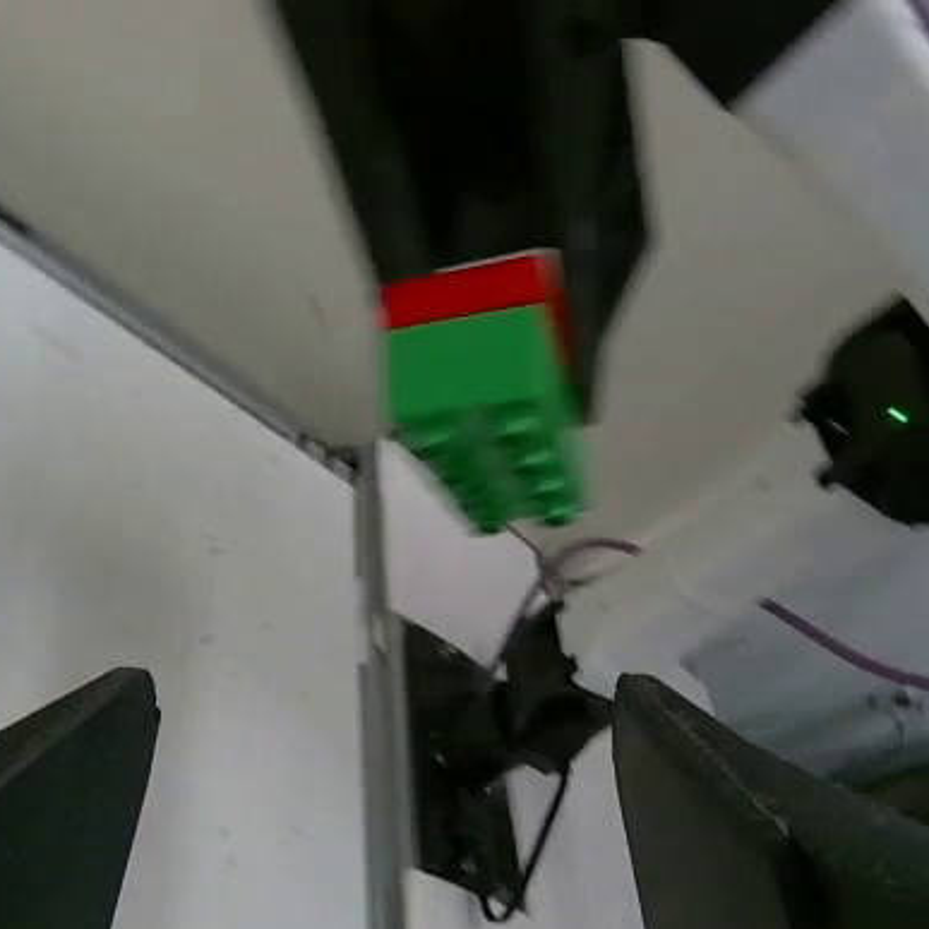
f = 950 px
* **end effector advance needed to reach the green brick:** 5.9 cm
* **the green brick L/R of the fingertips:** right
